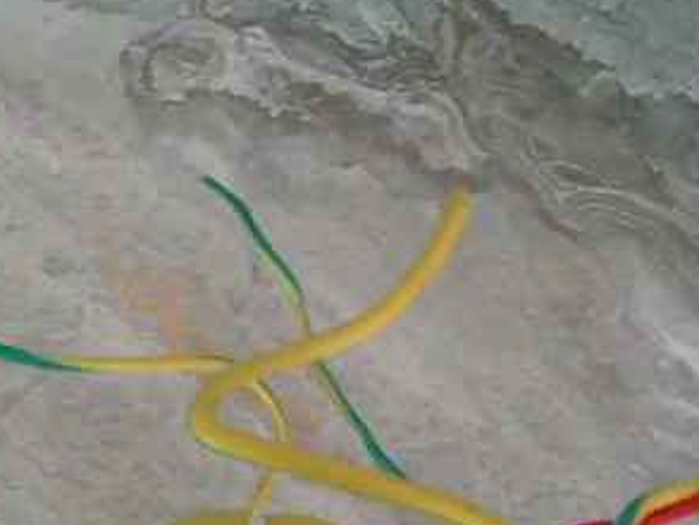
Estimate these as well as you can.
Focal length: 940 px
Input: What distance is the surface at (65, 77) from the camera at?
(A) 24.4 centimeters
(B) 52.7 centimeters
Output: (A) 24.4 centimeters
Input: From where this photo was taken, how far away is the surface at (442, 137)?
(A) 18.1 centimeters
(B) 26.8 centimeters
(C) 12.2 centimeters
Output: (B) 26.8 centimeters
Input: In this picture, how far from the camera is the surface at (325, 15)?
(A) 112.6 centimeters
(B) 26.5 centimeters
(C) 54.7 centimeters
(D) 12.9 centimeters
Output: (B) 26.5 centimeters
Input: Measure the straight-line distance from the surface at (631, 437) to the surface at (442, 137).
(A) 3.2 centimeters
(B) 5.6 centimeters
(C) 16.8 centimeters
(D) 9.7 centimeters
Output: (D) 9.7 centimeters
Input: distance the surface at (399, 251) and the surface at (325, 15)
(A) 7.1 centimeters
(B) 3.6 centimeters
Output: (A) 7.1 centimeters
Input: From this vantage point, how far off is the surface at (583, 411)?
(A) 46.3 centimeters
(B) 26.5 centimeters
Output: (B) 26.5 centimeters
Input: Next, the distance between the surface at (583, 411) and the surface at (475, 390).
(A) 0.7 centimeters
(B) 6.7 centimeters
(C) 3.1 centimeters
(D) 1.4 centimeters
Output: (C) 3.1 centimeters
